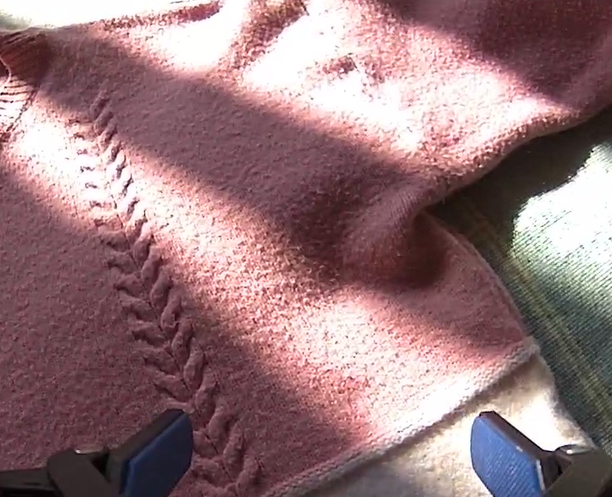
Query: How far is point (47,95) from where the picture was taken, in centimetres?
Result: 25.7 centimetres
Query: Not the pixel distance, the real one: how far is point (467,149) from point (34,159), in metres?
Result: 0.192 metres
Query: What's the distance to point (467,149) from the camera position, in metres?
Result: 0.210 metres
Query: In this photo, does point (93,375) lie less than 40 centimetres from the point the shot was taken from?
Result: Yes
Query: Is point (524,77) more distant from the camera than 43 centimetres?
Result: No
